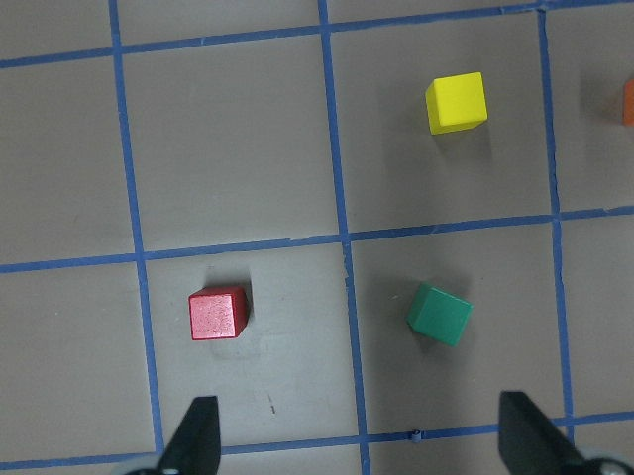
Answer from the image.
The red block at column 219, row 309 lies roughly 343 millimeters from the fingertips.
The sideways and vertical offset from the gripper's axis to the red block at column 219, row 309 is 120 millimeters left and 52 millimeters down.
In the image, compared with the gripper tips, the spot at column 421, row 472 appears lower.
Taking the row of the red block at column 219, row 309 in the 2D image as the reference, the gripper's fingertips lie below it.
